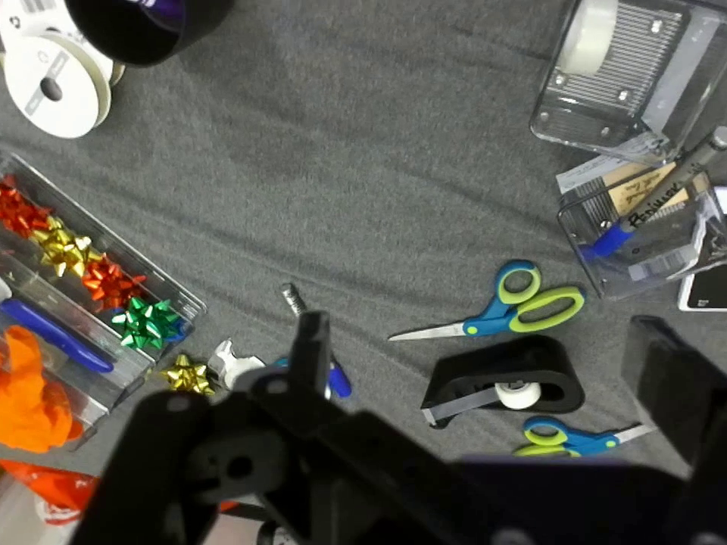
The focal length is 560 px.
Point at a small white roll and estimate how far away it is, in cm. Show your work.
Position in the image: (518, 394)
Opposite edges: (497, 395), (540, 395)
Size in the image = 540 − 497 = 43 px
Actual size ≈ 4.2 cm
Distance from the camera = focal length × actual size ÷ size in the image = 560 × 4.2 ÷ 43 = 54.7 cm
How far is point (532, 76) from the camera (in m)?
0.44
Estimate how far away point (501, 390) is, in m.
0.56
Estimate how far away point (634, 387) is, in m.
0.16
